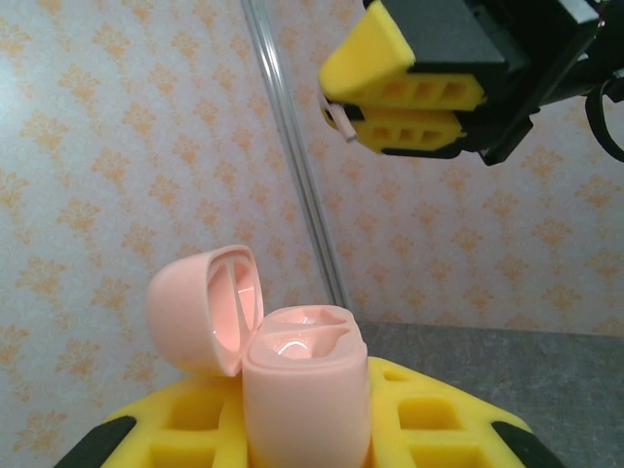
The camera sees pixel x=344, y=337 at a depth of 6.8 cm.
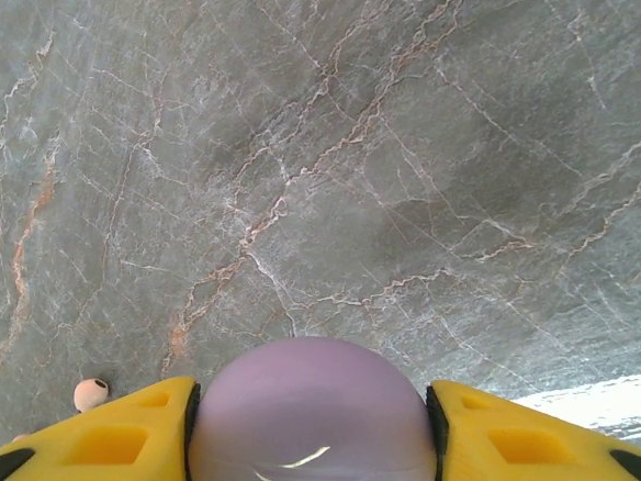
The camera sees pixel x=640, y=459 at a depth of 6.0 cm.
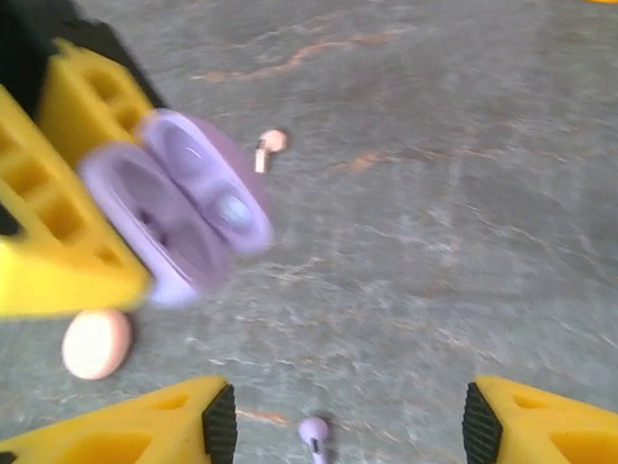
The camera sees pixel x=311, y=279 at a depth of 31.7 cm.
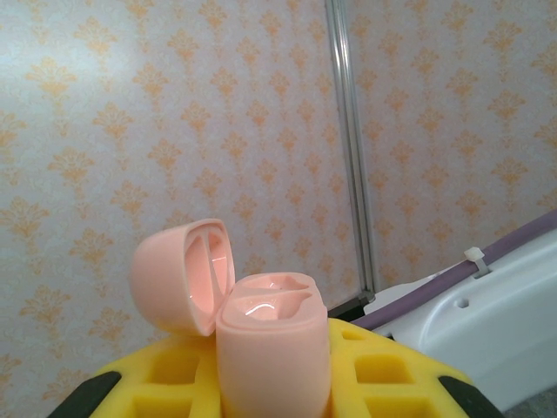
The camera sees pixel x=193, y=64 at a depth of 61.3 cm.
